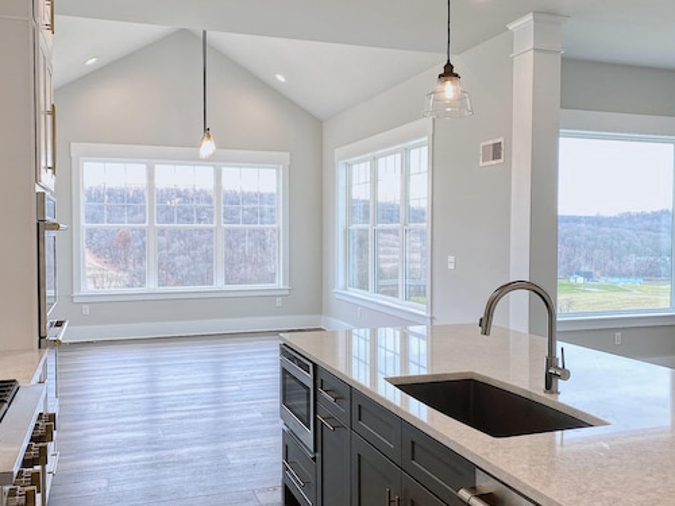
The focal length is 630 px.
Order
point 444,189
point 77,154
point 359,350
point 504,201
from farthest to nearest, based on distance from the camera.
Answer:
point 77,154
point 444,189
point 504,201
point 359,350

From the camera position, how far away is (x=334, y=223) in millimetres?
8528

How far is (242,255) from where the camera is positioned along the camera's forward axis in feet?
28.4

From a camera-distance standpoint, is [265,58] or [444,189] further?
[265,58]

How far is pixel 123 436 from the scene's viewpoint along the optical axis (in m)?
4.26

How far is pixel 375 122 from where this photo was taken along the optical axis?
23.8 ft

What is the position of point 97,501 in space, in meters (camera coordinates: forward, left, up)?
(3.23, 1.23, -1.28)

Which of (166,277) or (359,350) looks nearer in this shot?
(359,350)

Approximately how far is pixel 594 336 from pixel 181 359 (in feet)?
13.6

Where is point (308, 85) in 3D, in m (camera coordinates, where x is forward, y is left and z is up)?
(7.88, 0.36, 2.09)

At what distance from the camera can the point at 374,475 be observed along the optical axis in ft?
6.91

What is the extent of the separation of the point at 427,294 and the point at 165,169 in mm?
4083

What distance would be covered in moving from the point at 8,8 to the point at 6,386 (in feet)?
5.36

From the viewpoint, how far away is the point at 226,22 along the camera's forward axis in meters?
4.59

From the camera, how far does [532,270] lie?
4.46m

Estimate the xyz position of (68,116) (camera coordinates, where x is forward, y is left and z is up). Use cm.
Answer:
(768, 327, 166)

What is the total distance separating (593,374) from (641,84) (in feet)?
14.8

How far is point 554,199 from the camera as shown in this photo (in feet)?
14.8

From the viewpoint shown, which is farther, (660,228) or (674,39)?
(660,228)

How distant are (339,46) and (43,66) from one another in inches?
156

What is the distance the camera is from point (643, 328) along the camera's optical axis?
19.2 ft

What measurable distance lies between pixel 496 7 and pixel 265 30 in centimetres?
171

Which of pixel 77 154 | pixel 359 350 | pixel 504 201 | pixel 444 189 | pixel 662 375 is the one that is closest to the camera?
pixel 662 375
